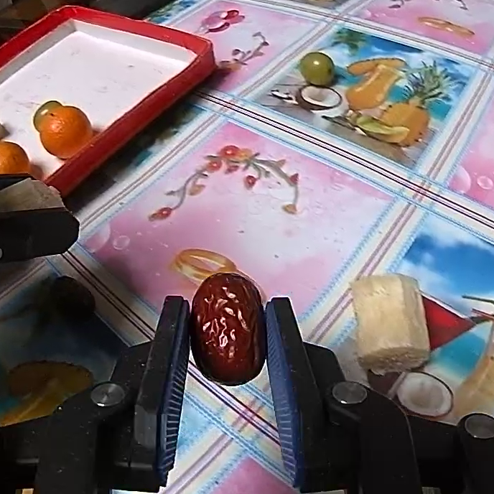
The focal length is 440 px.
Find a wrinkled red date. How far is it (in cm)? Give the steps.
Location: (227, 327)
Opposite edges: (225, 270), (230, 386)
Size in the image = √((230 - 225)² + (386 - 270)²) = 116 px
Actual size ≈ 3.3 cm
Depth = focal length · actual size / size in the image = 440 · 3.3 / 116 = 12.5 cm
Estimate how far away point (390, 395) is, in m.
0.163
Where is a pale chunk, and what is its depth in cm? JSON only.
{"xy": [388, 324], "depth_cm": 15.9}
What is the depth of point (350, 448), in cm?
7.0
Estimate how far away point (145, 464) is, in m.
0.067
